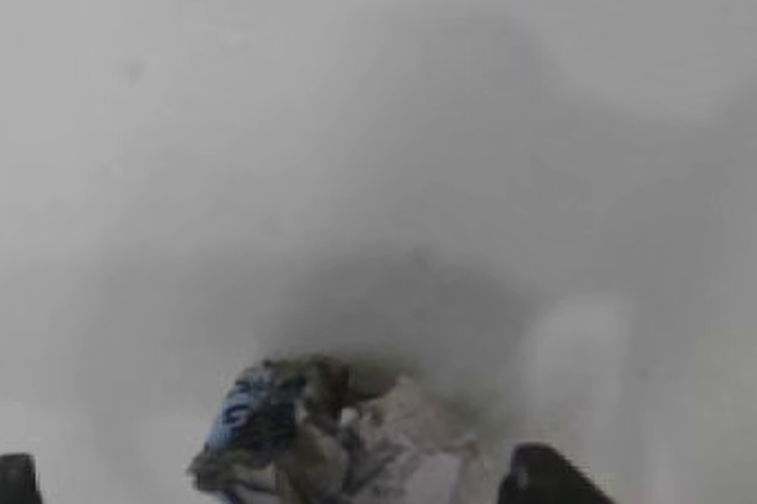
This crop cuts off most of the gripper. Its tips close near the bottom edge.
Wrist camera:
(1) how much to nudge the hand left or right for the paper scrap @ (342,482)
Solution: right: 0.4 inches
